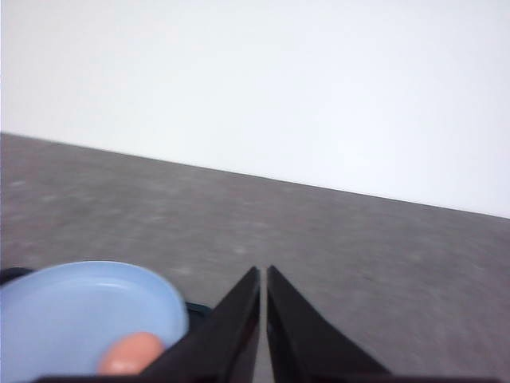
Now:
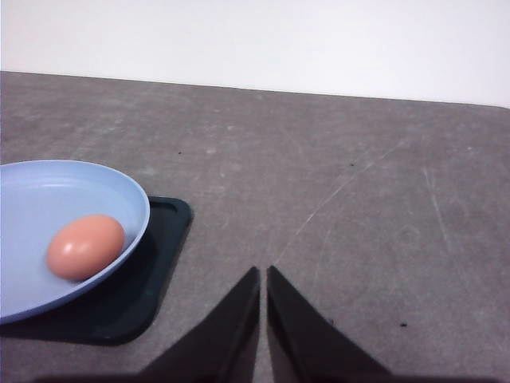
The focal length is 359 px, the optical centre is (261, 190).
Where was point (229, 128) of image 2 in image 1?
[258, 225]
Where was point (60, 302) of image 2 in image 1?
out of view
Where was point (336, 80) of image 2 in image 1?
[358, 181]
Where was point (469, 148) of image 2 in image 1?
[478, 269]
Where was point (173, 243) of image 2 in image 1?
hidden
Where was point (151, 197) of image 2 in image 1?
[186, 302]
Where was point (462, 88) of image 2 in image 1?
[476, 200]
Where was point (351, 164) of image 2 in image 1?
[367, 278]
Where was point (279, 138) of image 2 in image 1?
[302, 240]
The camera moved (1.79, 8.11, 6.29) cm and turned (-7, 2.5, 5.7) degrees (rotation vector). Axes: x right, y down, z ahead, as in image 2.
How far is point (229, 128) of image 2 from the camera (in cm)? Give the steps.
In image 1: (258, 225)
Lens distortion: small
With the camera's turn undone = (258, 225) rotated by (7, -2.5, -5.7) degrees = (244, 182)
Disparity in y = 182 - 128 = 54 px
Pixels from centre = 182 - 190 = -8 px
Depth = (focal length * move down - pixels from centre * move ahead) / disparity = (359 * 8.11 - (-8) * 6.29) / 54 = (2911.49 - (-50.32)) / 54 = 2961.81 / 54 = 54.8 cm
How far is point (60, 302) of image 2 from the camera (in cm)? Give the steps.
In image 1: out of view, so can't triangulate
Depth ~ 23.5 cm
